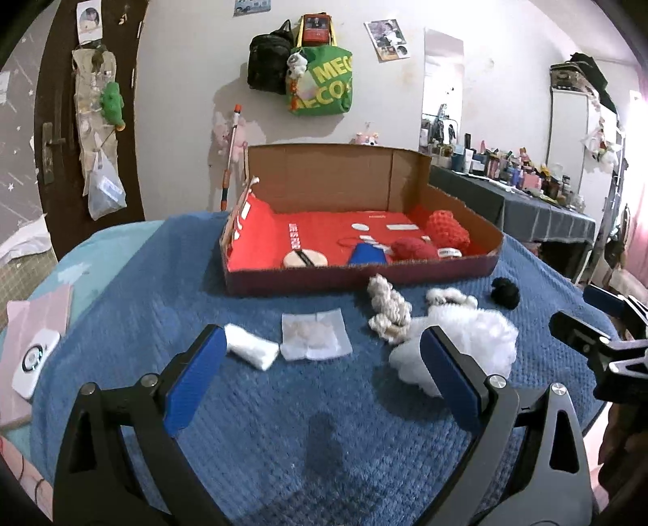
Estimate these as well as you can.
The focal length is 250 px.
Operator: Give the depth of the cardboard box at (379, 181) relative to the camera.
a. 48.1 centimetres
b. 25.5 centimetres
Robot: a.
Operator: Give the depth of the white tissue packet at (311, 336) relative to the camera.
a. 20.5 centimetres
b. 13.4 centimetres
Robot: a.
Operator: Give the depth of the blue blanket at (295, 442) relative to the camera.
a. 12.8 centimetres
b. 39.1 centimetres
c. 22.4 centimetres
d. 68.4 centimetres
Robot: a.
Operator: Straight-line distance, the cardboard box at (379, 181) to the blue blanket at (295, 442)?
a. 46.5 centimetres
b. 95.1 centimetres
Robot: a.
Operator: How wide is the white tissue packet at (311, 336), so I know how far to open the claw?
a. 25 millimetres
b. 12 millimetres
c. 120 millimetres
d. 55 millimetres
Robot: d.
